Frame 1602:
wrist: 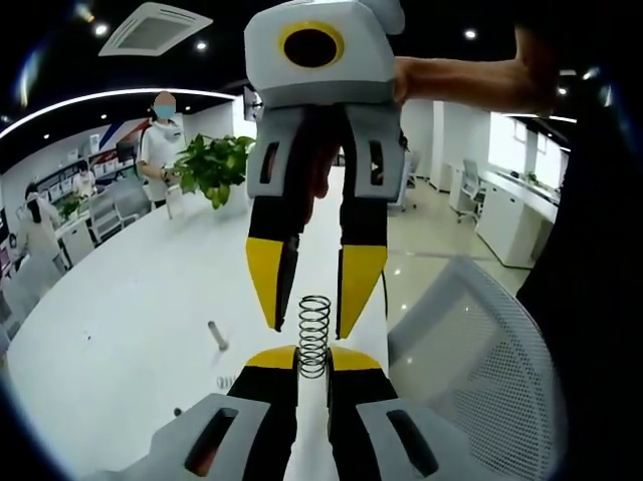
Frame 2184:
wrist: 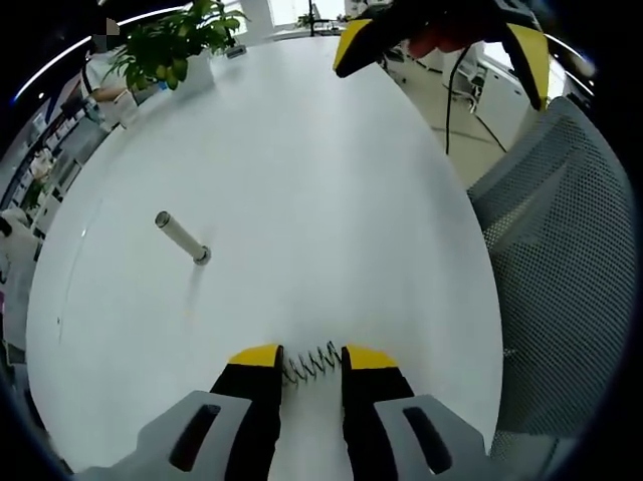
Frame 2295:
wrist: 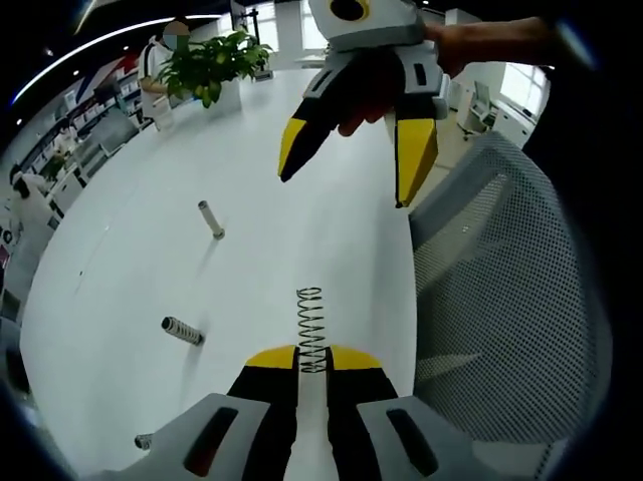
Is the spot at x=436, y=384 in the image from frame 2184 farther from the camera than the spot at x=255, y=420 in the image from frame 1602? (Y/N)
Y
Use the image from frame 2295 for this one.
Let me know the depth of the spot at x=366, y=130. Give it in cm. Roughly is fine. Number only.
43
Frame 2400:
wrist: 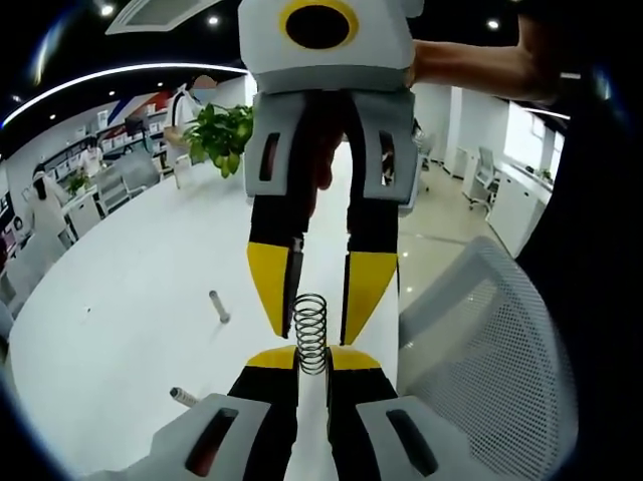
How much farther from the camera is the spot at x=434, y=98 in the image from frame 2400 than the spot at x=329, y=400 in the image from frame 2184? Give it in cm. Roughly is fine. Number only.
346
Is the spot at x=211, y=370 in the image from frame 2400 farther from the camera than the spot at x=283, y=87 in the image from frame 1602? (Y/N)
Y
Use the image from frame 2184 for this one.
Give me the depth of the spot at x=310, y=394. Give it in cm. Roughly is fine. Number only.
11
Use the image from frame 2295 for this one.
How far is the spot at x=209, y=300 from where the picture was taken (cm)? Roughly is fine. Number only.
21
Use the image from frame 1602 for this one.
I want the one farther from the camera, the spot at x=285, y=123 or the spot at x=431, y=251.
spot at x=431, y=251
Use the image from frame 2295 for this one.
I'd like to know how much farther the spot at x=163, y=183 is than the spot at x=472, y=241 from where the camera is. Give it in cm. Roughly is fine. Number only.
16
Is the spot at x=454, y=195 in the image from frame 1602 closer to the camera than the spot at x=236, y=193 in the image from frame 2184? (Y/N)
N
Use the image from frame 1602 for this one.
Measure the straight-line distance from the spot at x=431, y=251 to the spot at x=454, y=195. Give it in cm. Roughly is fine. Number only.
161
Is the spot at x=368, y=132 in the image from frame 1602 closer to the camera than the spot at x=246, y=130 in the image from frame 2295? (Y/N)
Y
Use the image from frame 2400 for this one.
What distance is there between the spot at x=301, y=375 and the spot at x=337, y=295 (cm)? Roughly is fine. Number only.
14
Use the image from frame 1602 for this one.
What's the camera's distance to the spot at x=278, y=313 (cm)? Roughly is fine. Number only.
10
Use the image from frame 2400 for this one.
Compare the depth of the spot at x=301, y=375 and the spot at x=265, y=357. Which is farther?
spot at x=301, y=375
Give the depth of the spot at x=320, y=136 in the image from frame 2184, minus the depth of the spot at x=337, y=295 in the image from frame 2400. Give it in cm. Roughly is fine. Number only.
-10
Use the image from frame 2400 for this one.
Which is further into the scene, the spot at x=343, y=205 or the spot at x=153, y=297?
spot at x=343, y=205
